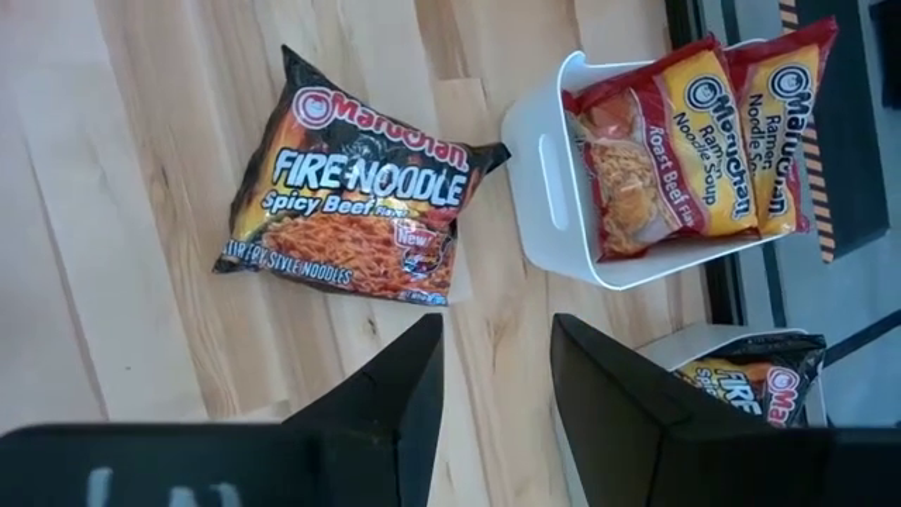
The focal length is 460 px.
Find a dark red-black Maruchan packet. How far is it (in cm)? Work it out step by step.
Position in the image: (358, 189)
Edge pixels: (251, 159), (454, 224)
Apparent size = √((454 - 251)² + (224 - 159)²) = 213 px
True size ≈ 11.6 cm
Distance = focal length · true size / apparent size = 460 · 11.6 / 213 = 25.1 cm
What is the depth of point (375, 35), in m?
0.291
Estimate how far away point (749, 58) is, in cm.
30.7
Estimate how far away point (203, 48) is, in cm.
25.4
